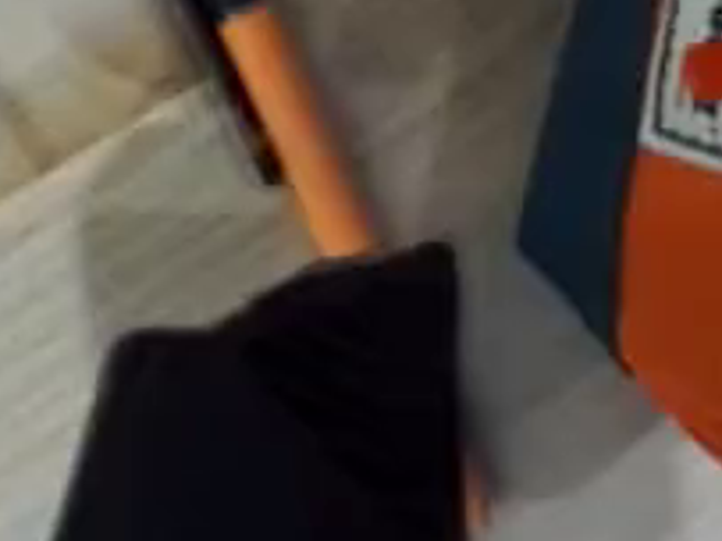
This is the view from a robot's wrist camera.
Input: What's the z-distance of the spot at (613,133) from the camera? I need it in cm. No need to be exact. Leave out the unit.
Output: 22
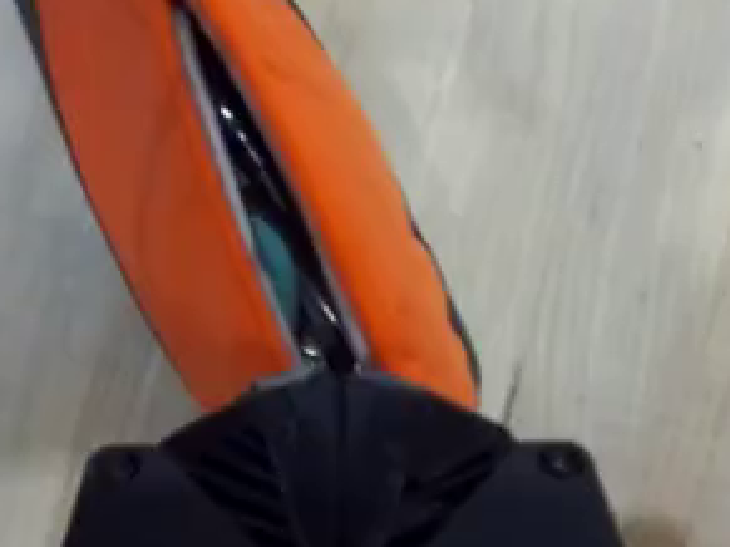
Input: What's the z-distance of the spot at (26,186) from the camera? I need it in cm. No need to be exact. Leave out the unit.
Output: 31
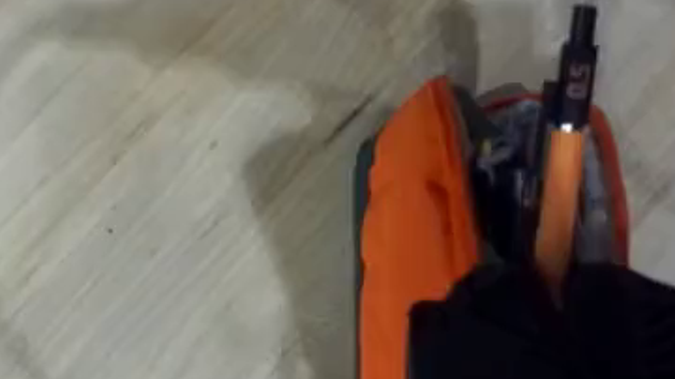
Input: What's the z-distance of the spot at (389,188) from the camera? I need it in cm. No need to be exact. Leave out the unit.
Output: 24
